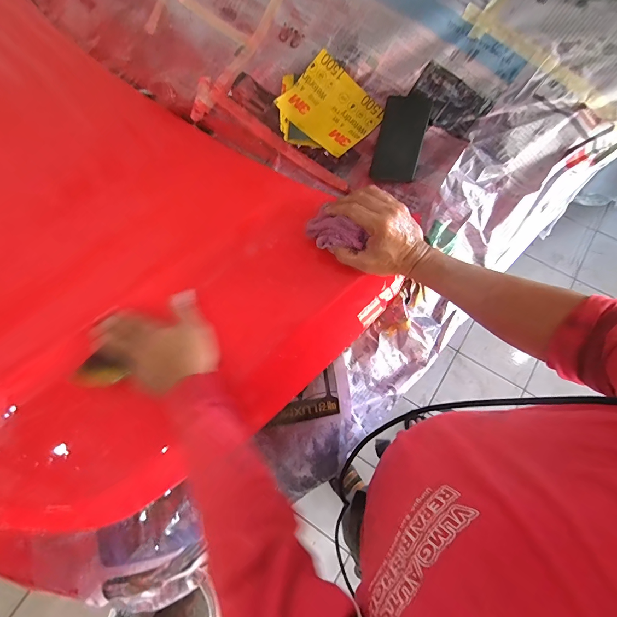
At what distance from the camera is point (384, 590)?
0.249m

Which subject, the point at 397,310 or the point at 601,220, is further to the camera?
the point at 601,220

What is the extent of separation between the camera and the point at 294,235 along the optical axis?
51.7 cm

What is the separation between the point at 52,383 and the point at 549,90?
808 millimetres

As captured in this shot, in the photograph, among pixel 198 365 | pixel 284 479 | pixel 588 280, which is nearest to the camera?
pixel 198 365

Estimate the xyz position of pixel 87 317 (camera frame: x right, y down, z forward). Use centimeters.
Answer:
(-32.7, 1.3, 51.0)

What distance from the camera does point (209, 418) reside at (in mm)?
396

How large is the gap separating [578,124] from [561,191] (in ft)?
0.753

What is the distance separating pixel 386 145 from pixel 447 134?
0.096m

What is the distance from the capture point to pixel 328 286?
51.6 cm

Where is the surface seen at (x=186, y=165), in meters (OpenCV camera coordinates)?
(-0.192, -0.225, 0.542)

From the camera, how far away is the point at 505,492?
0.780 ft

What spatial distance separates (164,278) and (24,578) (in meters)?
0.466

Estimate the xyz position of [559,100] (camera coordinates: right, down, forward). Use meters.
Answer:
(0.359, -0.297, 0.493)

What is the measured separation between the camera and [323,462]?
0.540 meters

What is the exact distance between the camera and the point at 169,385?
0.438m

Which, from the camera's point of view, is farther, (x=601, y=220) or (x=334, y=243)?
(x=601, y=220)

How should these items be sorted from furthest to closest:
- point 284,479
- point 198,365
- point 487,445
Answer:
1. point 284,479
2. point 198,365
3. point 487,445

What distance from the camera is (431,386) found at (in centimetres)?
140.8

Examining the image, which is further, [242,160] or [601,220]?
[601,220]

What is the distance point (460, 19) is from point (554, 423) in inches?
21.33

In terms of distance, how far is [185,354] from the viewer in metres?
0.453

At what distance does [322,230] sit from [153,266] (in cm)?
25.5
